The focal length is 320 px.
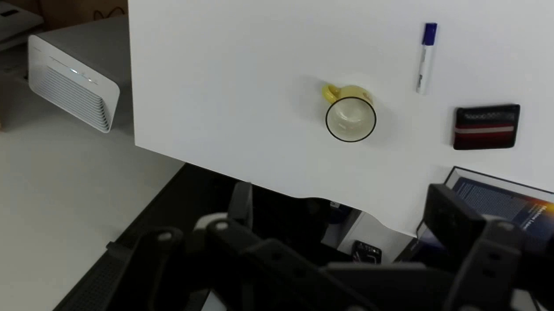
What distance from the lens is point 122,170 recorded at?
1165 millimetres

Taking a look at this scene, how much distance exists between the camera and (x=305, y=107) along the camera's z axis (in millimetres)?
726

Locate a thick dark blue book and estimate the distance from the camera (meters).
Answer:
(503,201), 0.673 meters

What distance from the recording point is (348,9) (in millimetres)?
605

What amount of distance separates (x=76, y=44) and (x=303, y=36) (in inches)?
38.03

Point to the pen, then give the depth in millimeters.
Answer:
[424, 58], 608 millimeters

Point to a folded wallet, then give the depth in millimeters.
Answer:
(486, 129), 630 millimeters

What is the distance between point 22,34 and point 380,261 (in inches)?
76.74

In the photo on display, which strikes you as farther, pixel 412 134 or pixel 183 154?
pixel 183 154

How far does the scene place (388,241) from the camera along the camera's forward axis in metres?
1.088

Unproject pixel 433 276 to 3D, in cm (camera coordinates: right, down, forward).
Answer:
(4.5, 3.5, 9.2)

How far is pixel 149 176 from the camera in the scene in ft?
3.891

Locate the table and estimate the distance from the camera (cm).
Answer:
(217, 93), 76.4 cm

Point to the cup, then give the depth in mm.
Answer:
[351,119], 686 mm

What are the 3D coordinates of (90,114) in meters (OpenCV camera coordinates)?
(-0.691, -0.152, 1.204)

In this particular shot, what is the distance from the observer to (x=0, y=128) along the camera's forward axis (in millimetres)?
1136

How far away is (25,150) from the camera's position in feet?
3.606

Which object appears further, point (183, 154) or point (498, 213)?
point (183, 154)

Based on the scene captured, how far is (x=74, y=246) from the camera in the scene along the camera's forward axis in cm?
91.2

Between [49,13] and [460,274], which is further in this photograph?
[49,13]

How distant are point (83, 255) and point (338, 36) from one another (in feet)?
2.869

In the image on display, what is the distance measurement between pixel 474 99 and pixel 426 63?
0.121 m
